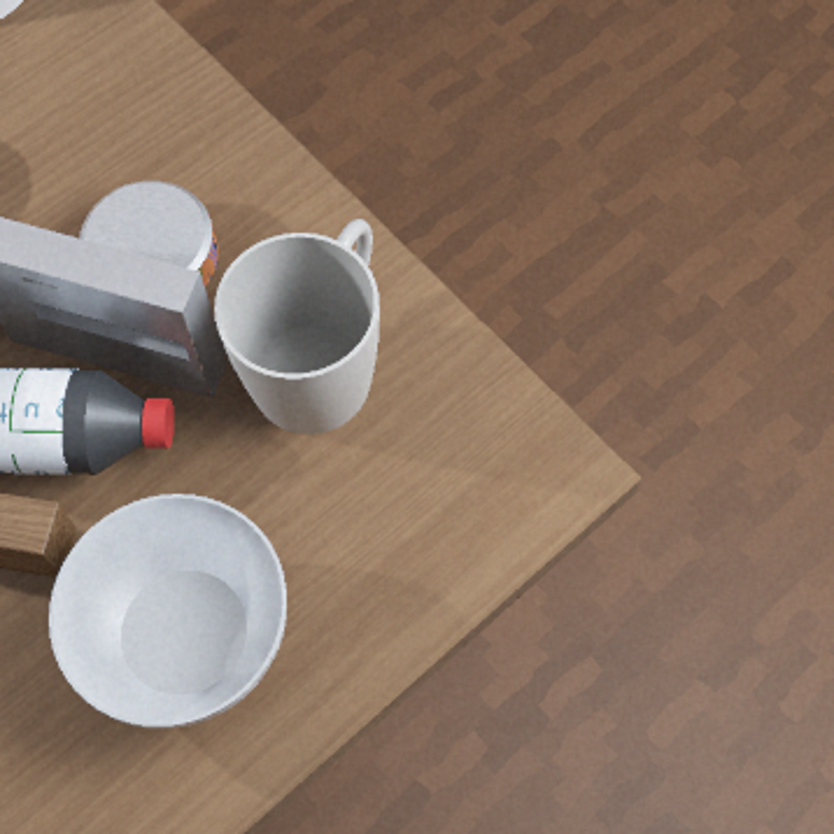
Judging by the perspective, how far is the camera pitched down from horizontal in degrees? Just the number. 67
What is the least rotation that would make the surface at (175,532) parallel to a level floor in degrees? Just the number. 60
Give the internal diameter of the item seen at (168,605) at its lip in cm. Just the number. 12.5
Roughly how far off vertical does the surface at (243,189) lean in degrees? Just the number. 90
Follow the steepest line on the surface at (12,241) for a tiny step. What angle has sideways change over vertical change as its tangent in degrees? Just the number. 90
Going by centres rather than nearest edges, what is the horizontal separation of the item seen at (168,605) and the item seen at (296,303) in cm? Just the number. 17.7
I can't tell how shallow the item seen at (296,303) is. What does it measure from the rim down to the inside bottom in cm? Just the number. 9.8
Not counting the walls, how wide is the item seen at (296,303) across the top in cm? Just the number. 8.8
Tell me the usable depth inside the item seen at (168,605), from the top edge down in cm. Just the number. 5.4
